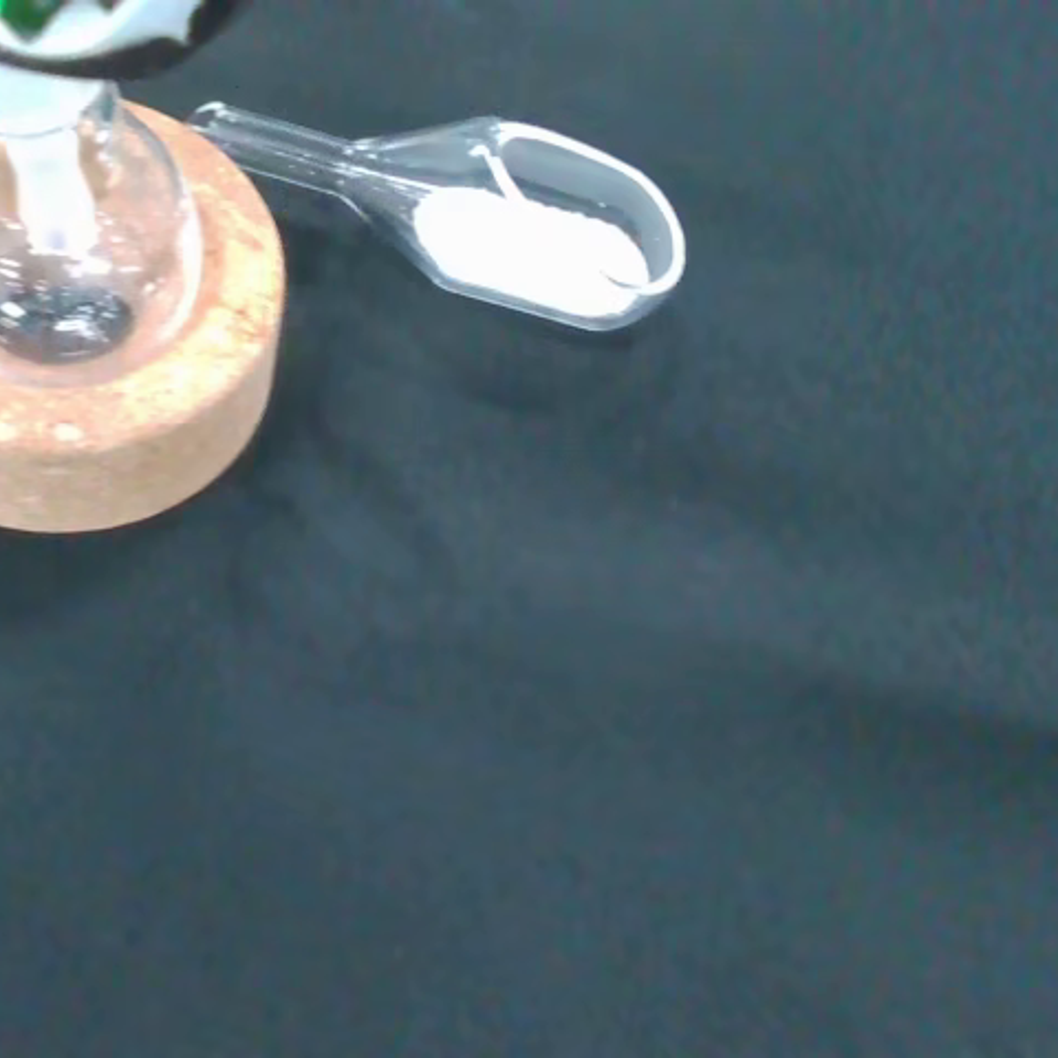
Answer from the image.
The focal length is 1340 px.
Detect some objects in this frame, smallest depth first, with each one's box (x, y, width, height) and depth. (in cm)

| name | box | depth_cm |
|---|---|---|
| white powder | [414, 187, 236, 133] | 27.9 |
| clear weighing scoop | [190, 104, 495, 227] | 28.0 |

